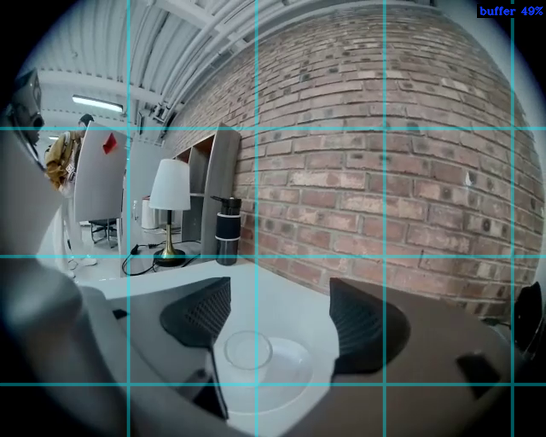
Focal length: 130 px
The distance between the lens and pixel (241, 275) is 0.412 m.
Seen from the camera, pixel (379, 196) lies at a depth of 0.279 m.
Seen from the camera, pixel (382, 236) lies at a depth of 0.274 m.
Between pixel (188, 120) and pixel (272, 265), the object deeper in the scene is pixel (188, 120).
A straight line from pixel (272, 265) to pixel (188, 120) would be 1.913 m long.
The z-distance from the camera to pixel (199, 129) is 0.933 m.
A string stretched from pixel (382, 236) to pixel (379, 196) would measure 0.104 m.
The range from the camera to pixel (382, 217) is 0.275 m.
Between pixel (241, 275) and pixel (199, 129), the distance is 1.255 m.
